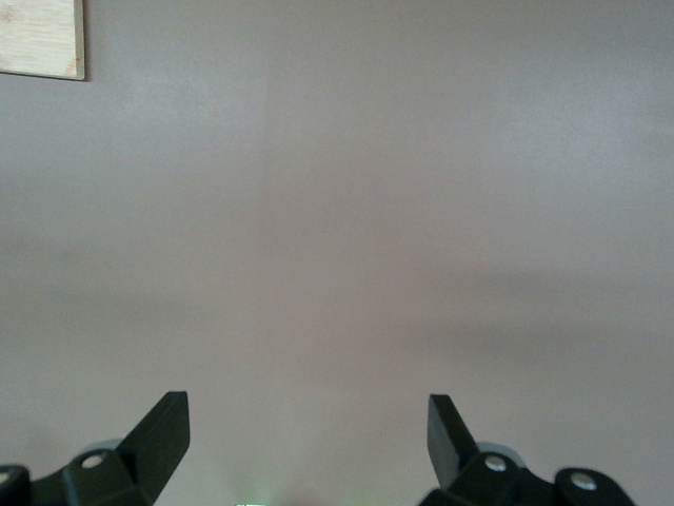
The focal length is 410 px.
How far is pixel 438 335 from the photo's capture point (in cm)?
58.3

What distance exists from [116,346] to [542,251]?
2.057 feet

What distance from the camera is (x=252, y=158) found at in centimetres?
54.0

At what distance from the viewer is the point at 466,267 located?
56.1 cm

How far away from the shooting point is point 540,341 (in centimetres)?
58.0

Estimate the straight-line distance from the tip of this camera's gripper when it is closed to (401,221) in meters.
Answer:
0.412

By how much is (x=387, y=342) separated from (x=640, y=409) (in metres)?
0.391

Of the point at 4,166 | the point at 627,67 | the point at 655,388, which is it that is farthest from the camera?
the point at 655,388

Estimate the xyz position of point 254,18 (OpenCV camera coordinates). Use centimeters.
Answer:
(-10.6, -29.4, 50.3)

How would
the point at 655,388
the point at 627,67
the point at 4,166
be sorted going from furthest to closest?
the point at 655,388 → the point at 4,166 → the point at 627,67

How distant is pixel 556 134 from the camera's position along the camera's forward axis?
0.521 m

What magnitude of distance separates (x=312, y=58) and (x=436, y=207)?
0.248 m

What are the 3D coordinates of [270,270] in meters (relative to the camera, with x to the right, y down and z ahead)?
(-0.097, 0.022, 0.570)

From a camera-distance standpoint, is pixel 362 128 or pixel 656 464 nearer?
pixel 362 128

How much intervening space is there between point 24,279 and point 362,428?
0.542 meters

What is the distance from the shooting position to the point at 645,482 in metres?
0.621

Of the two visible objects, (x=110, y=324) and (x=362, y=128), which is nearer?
(x=362, y=128)

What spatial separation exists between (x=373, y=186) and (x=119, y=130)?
0.345 m

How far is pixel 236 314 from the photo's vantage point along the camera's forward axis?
23.06 inches

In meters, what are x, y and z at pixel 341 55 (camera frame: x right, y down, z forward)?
(0.003, -0.250, 0.510)

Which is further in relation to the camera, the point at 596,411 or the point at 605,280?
the point at 596,411

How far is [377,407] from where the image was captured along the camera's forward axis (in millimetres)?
610

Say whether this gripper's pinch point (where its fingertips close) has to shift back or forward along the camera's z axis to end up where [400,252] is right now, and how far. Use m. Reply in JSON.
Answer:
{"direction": "forward", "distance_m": 0.396}

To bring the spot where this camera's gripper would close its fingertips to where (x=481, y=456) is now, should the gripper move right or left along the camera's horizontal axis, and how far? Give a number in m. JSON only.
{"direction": "right", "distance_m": 0.049}

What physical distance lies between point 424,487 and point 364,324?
0.289m

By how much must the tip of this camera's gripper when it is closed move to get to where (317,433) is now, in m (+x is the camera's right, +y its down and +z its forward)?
(-0.023, 0.214, 0.458)

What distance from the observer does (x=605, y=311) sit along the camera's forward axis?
0.567 m
